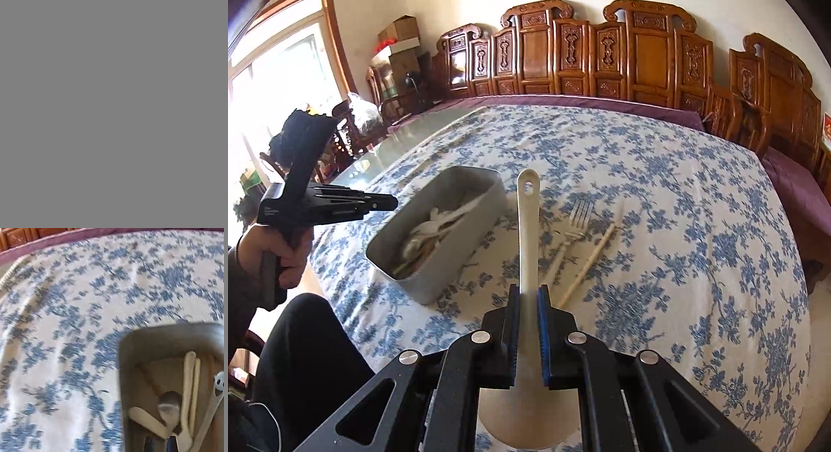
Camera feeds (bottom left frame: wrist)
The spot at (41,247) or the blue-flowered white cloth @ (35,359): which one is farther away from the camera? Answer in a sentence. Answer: Of the spot at (41,247) and the blue-flowered white cloth @ (35,359), the more remote from the camera is the spot at (41,247).
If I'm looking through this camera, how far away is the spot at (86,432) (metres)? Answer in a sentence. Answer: The z-distance from the camera to the spot at (86,432) is 0.212 m.
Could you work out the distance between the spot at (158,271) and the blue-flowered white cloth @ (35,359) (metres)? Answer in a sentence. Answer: As the crow flies, the spot at (158,271) to the blue-flowered white cloth @ (35,359) is 0.271 m.
